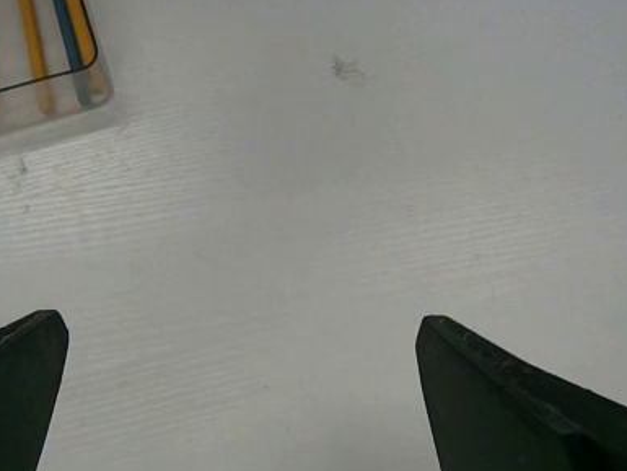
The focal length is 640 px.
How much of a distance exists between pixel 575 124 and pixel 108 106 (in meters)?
0.28

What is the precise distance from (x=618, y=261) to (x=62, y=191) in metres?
0.33

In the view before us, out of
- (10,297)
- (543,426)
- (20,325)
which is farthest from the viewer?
(10,297)

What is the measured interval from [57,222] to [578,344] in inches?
12.19

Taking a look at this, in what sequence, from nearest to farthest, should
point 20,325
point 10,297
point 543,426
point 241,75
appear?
point 543,426 < point 20,325 < point 10,297 < point 241,75

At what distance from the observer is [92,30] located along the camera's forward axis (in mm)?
351

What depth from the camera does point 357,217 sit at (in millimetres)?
371

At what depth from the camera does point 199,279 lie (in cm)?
35.3

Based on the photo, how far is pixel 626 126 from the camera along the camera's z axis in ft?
1.33

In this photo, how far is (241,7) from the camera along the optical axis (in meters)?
0.37

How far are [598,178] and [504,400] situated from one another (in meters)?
0.34

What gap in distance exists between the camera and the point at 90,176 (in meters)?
0.35

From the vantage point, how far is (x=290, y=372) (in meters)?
0.36

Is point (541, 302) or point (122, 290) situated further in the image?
point (541, 302)

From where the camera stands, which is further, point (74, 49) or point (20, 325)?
point (74, 49)

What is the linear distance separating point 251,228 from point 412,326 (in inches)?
4.26

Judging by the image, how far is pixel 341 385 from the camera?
0.36m

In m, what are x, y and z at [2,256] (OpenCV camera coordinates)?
(-0.171, 0.012, 0.336)

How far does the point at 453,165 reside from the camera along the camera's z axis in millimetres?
384

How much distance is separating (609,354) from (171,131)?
0.29m

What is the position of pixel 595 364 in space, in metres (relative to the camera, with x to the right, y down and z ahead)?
(0.166, 0.076, 0.386)

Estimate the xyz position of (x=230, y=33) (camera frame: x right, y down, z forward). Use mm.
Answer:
(-49, -117, 370)

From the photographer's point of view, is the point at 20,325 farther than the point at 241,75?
No
